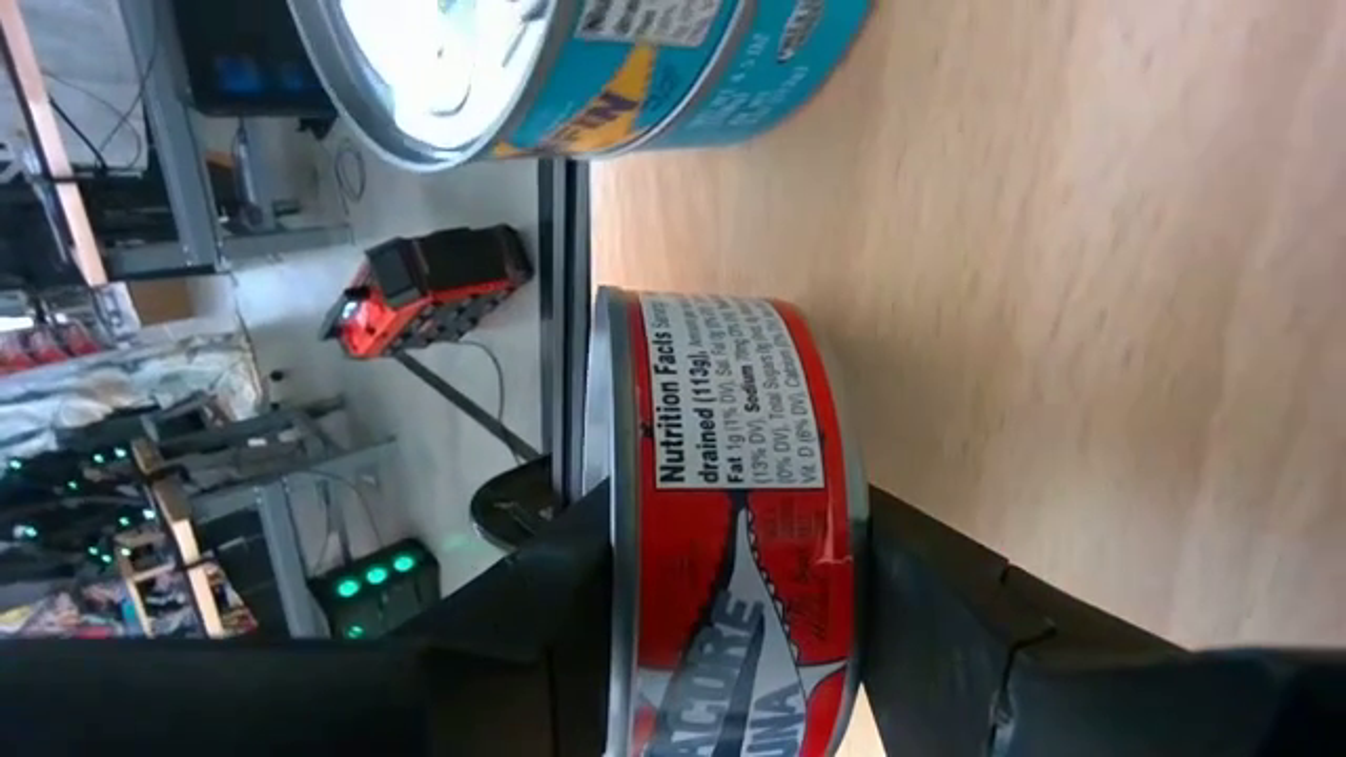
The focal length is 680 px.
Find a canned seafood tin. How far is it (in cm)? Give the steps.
Pixel: (726, 455)
Opposite edges: (613, 522), (865, 522)
Size in pixels = 865 - 613 = 252 px
Actual size ≈ 3.2 cm
Depth = focal length * actual size / size in pixels = 680 * 3.2 / 252 = 8.6 cm
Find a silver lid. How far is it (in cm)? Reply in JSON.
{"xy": [423, 62], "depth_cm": 9.3}
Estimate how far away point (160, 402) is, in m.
3.625
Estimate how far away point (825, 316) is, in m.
0.128
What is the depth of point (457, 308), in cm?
170.5
